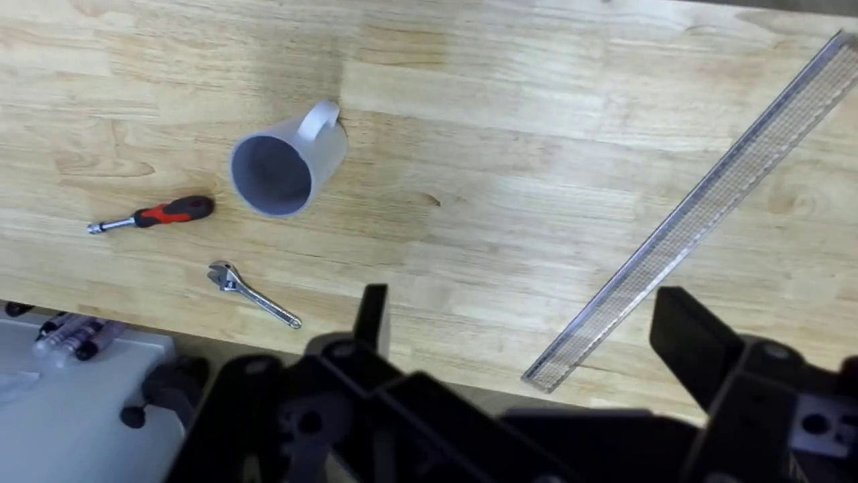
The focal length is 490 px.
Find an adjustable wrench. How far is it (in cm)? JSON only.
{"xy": [255, 296], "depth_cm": 68.8}
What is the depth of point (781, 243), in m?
0.54
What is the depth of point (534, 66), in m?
0.50
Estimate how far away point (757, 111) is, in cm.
48.0
